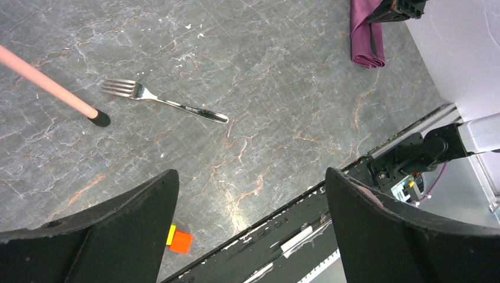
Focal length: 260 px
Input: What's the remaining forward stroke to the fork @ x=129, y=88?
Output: The fork @ x=129, y=88 is 21.9 centimeters ahead.
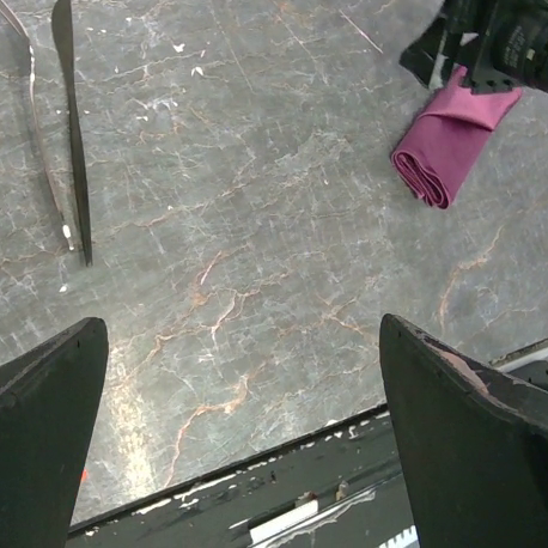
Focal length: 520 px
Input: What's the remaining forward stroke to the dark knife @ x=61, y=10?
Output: The dark knife @ x=61, y=10 is 31.9 centimeters ahead.
